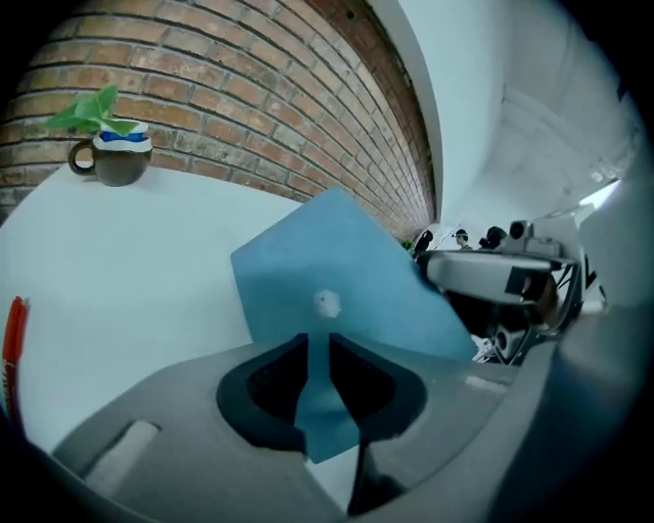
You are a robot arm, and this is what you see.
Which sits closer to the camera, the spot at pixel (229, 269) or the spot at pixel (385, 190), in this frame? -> spot at pixel (229, 269)
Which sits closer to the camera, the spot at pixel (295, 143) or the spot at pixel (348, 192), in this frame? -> spot at pixel (295, 143)
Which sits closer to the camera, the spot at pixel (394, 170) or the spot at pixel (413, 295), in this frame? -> spot at pixel (413, 295)
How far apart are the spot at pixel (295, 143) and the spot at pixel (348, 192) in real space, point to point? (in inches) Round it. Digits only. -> 16
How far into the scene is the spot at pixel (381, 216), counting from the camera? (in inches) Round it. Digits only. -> 46
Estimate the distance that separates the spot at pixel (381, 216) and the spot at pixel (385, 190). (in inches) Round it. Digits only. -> 10
